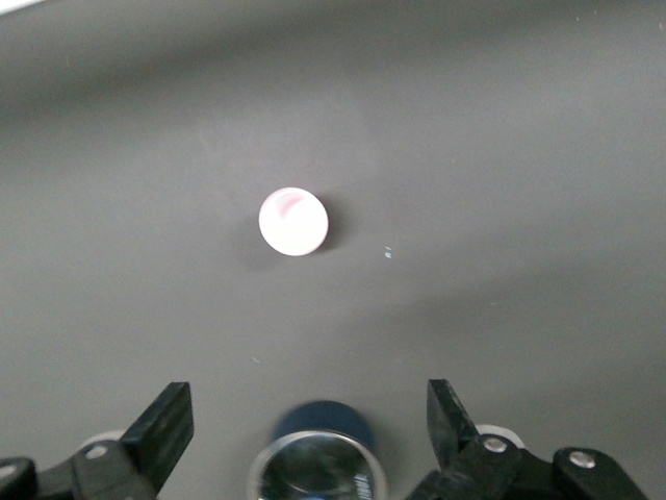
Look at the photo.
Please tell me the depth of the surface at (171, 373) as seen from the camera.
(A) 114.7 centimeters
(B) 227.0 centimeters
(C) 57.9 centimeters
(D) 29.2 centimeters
C

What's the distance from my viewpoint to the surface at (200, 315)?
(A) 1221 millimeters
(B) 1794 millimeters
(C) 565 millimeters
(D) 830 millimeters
C

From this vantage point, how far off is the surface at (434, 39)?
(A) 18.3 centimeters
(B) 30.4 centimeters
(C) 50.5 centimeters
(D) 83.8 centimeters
C

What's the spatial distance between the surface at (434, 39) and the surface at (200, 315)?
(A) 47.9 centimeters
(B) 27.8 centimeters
A

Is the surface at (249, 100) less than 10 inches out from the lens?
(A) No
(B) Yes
A

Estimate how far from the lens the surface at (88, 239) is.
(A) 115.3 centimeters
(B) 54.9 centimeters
B

